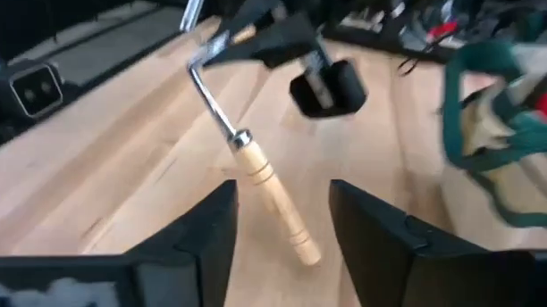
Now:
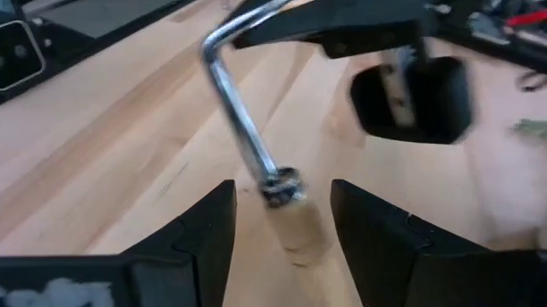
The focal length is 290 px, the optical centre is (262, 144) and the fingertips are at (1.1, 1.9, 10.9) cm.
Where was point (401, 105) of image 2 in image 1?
[322, 94]
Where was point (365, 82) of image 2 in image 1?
[297, 82]
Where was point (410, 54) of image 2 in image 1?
[318, 60]
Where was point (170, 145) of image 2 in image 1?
[163, 146]
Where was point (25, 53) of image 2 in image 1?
[48, 88]
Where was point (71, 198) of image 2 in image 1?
[92, 187]
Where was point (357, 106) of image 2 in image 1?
[295, 98]
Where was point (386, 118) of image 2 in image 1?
[316, 104]
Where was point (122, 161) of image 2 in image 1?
[127, 160]
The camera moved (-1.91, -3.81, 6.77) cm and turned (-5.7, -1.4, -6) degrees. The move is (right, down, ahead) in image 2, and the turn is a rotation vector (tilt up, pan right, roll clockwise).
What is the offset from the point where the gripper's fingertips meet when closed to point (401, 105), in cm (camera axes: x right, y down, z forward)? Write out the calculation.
In image 1: (322, 94)
Lens distortion: small
Corrected for the turn = (322, 94) rotated by (5.7, 1.4, 6) degrees = (337, 71)
Parallax in x = 337 - 401 = -64 px
Pixels from centre = 337 - 262 = 75 px
Depth = (focal length * move right - pixels from centre * move ahead) / parallax = (290 * (-1.91) - 75 * 6.77) / (-64) = (-553.9 - 507.75) / (-64) = -1061.65 / (-64) = 16.6 cm
Right of the camera = (x - centre x) * depth / focal length = (401 - 262) * 16.6 / 290 = 8.0 cm
Down from the camera = (y - centre y) * depth / focal length = (105 - 144) * 16.6 / 290 = -2.2 cm
Offset = (right, down, depth) - fingertips = (8.0, -2.2, 16.6) - (1.1, 1.9, 10.9) = (6.9, -4.1, 5.7) cm
Would the fingertips close on that exact spot? no
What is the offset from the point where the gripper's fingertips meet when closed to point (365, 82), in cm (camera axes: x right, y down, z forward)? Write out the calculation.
In image 1: (297, 82)
Lens distortion: small
Corrected for the turn = (297, 82) rotated by (5.7, 1.4, 6) degrees = (313, 55)
Parallax in x = 313 - 365 = -52 px
Pixels from centre = 313 - 262 = 51 px
Depth = (focal length * move right - pixels from centre * move ahead) / parallax = (290 * (-1.91) - 51 * 6.77) / (-52) = (-553.9 - 345.27) / (-52) = -899.17 / (-52) = 17.3 cm
Right of the camera = (x - centre x) * depth / focal length = (365 - 262) * 17.3 / 290 = 6.1 cm
Down from the camera = (y - centre y) * depth / focal length = (82 - 144) * 17.3 / 290 = -3.7 cm
Offset = (right, down, depth) - fingertips = (6.1, -3.7, 17.3) - (1.1, 1.9, 10.9) = (5.0, -5.6, 6.4) cm
Would the fingertips close on that exact spot? no
